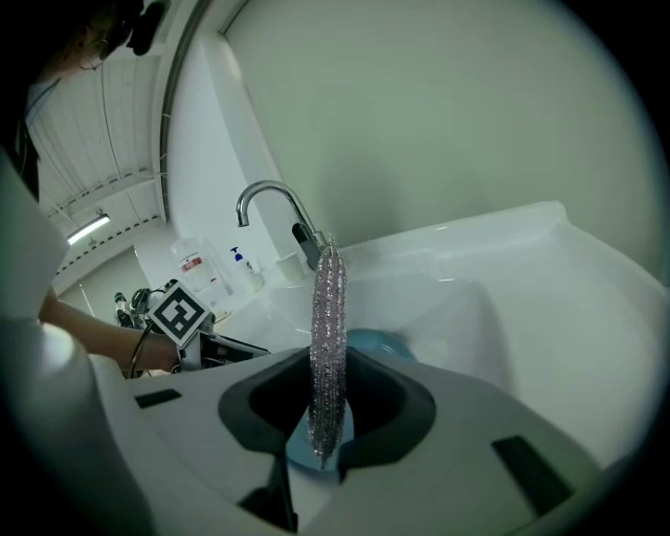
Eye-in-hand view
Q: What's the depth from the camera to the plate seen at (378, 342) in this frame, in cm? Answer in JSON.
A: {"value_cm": 26.3}
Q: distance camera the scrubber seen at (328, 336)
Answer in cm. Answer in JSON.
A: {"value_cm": 8.3}
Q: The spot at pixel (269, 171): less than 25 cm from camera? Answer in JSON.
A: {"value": false}
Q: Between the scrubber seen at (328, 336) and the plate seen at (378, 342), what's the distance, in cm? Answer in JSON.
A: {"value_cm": 22.2}
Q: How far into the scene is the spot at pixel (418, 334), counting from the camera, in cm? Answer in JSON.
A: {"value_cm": 24.2}
